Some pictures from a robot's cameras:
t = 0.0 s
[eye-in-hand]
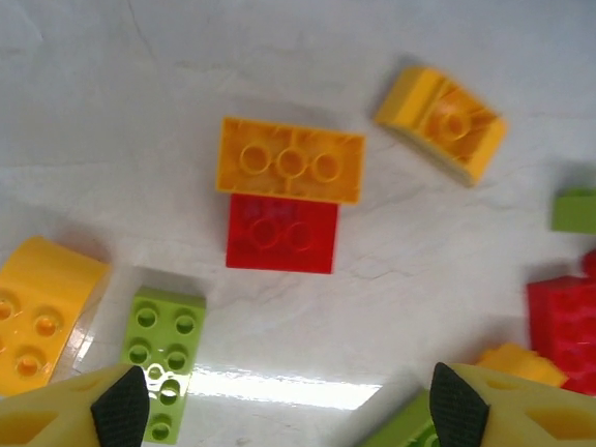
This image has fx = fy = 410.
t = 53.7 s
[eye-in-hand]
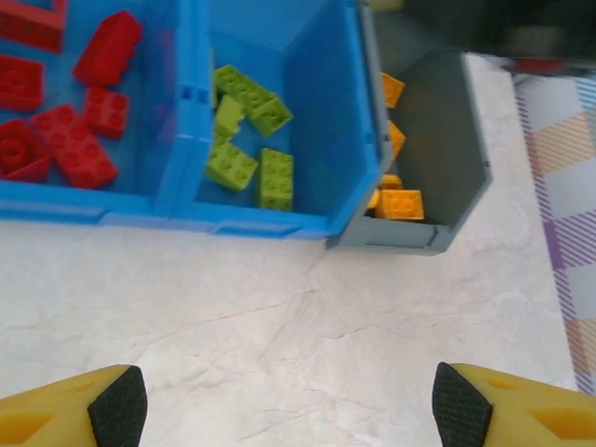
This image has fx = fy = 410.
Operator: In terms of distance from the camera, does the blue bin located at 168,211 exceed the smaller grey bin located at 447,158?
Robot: nope
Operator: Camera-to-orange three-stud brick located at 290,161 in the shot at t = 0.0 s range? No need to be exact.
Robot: 18 centimeters
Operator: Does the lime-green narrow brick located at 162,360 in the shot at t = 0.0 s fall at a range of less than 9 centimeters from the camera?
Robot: nope
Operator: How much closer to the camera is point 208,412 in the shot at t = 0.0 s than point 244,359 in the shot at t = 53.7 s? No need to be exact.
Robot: 15 centimeters
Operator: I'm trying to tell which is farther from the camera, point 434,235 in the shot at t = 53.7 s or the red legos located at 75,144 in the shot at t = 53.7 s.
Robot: point 434,235 in the shot at t = 53.7 s
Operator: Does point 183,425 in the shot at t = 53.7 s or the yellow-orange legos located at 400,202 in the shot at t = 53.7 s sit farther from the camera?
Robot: the yellow-orange legos located at 400,202 in the shot at t = 53.7 s
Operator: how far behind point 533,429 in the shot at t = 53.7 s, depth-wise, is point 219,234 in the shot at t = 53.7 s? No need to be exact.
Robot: 27 centimeters
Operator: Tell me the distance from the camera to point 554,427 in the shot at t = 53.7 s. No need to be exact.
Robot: 7 centimeters
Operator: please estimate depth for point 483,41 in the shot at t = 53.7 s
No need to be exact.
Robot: 16 centimeters
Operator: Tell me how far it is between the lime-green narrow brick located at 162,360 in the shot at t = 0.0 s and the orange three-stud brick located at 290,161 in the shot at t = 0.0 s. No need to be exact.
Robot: 10 centimeters
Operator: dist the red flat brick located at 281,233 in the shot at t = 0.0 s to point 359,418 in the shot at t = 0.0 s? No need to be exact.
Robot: 11 centimeters
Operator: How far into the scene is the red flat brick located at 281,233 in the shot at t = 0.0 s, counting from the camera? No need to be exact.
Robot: 18 centimeters
